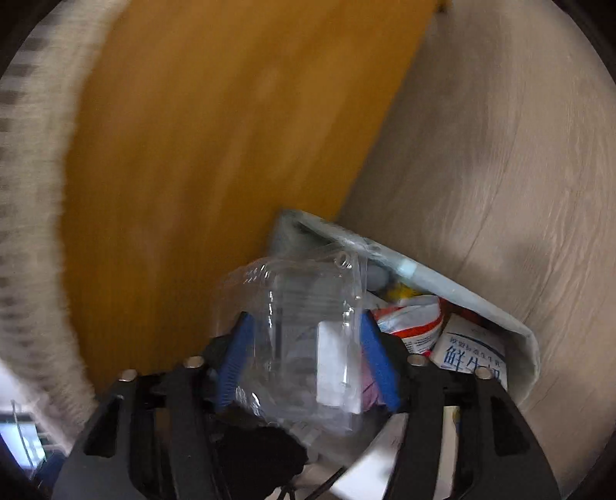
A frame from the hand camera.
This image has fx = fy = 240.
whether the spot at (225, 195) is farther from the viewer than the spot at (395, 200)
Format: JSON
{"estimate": false}
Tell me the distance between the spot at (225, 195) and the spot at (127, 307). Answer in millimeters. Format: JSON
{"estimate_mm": 133}
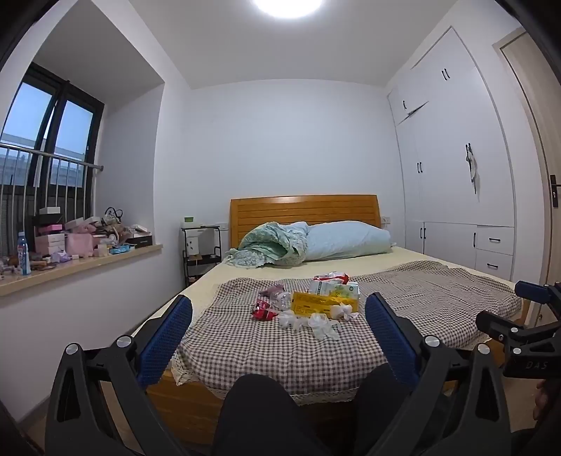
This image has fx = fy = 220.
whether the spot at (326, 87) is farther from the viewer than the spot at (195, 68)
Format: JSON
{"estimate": true}
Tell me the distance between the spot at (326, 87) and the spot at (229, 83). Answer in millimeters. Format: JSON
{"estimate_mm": 1329}
